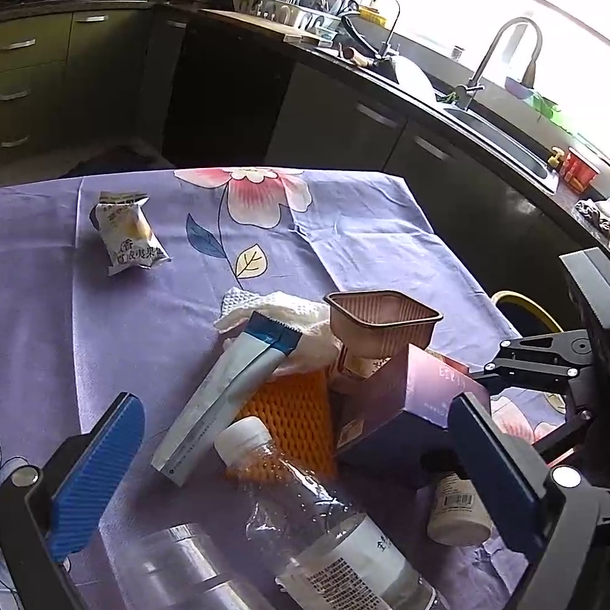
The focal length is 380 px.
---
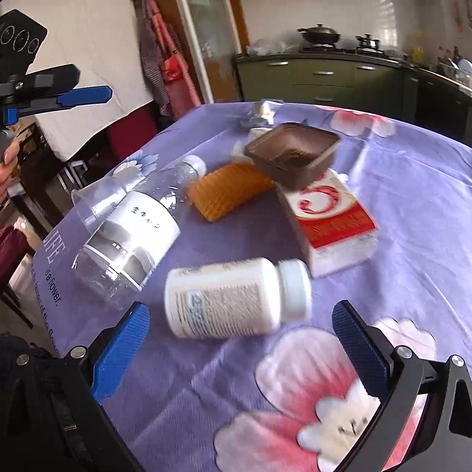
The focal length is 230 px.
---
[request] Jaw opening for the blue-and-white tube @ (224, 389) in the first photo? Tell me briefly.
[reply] About 2.7 cm.
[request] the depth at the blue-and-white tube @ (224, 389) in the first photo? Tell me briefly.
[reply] The camera is 21.7 cm from the blue-and-white tube @ (224, 389) in the first photo.
